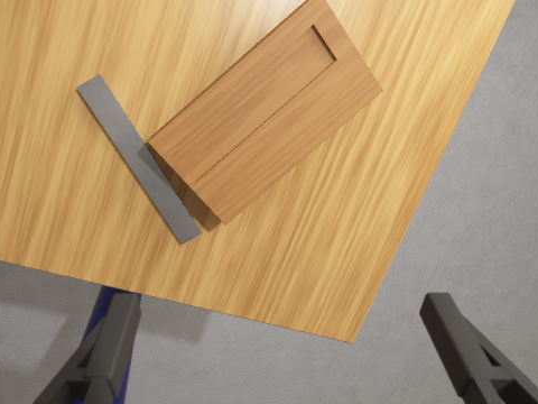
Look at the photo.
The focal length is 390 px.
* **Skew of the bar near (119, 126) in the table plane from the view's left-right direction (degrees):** 62
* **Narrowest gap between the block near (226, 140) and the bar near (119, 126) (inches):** 0.3
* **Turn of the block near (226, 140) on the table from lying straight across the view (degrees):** 39
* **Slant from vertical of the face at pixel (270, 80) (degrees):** 90
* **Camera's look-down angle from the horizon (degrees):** 69
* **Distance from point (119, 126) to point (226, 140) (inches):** 3.7
